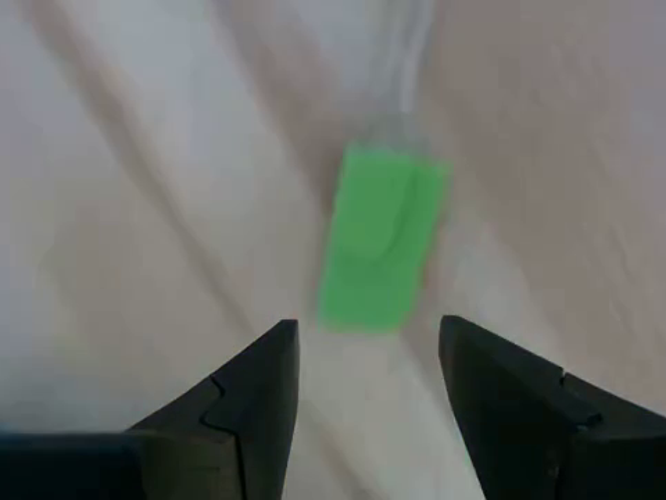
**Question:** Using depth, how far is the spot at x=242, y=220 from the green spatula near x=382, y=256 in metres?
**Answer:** around 0.046 m

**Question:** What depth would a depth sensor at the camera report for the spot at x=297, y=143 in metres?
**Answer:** around 0.139 m

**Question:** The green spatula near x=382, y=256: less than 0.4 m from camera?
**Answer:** yes

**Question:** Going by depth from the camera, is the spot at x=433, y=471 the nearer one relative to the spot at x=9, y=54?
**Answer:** no

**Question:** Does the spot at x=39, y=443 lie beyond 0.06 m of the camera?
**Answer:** no

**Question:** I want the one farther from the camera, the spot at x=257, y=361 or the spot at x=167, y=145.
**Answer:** the spot at x=167, y=145

